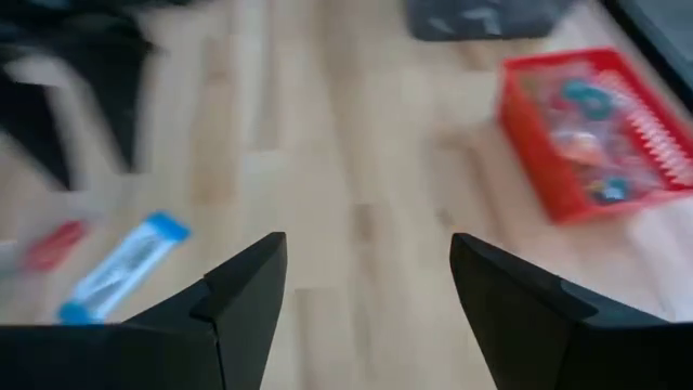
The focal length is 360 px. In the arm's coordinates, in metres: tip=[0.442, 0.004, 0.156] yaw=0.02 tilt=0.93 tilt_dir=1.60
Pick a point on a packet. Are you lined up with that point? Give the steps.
Packet: pixel (120, 265)
Where the gripper would land, going straight down: (362, 342)
Gap right in the picture ≈ -0.174 m
Gap up in the picture ≈ 0.046 m
Picture right, in the arm's axes = (cos(yaw), sin(yaw)) = (cos(0.02), sin(0.02)) = (1.000, 0.020)
Picture up, in the arm's axes = (-sin(yaw), cos(yaw)) = (-0.020, 1.000)
Move = gap right · picture right + gap up · picture up = -0.174 · (1.000, 0.020) + 0.046 · (-0.020, 1.000) = (-0.175, 0.043) m
Goal = tip + move = (0.442, 0.004) + (-0.175, 0.043) = (0.267, 0.047) m
Distance to move = √((-0.175)² + 0.043²) = 0.180 m
Lined up (within 0.02 m)? 0.180 ≥ 0.02, so no
